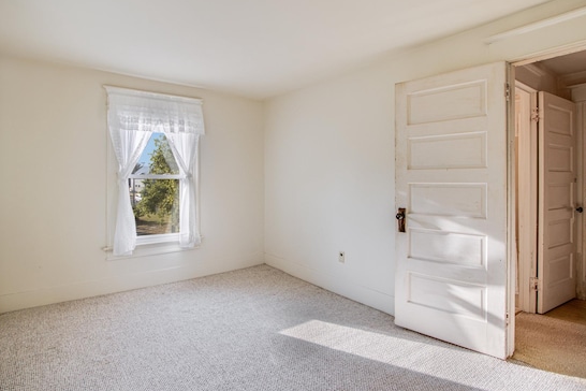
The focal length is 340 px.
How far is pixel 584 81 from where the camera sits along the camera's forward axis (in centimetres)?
361

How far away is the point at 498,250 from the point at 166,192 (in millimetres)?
3630

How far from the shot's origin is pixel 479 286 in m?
2.46

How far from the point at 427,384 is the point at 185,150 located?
140 inches

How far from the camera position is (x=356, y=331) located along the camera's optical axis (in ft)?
9.37

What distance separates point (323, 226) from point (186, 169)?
1874mm

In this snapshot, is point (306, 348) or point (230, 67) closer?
point (306, 348)

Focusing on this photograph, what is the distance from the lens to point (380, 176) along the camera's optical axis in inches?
131

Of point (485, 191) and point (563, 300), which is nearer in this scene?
point (485, 191)

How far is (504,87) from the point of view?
7.65ft

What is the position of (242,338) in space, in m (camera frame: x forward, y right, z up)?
(2.74, -0.41, -1.15)

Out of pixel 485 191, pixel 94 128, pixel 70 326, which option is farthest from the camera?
pixel 94 128

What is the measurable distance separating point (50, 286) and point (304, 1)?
364cm

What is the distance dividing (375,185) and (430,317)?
1.31 meters

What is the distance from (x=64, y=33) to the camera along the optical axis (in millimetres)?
2753

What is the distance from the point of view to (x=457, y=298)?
2.56 m

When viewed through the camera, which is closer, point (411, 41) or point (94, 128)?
point (411, 41)

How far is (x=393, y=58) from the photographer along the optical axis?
10.4 feet

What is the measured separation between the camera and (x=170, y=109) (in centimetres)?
410

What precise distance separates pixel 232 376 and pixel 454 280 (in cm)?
175

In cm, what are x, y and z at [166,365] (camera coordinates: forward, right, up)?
(236, -86, -117)

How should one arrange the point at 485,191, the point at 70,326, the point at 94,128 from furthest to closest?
the point at 94,128, the point at 70,326, the point at 485,191

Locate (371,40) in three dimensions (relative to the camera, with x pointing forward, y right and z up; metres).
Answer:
(2.81, 0.67, 1.31)
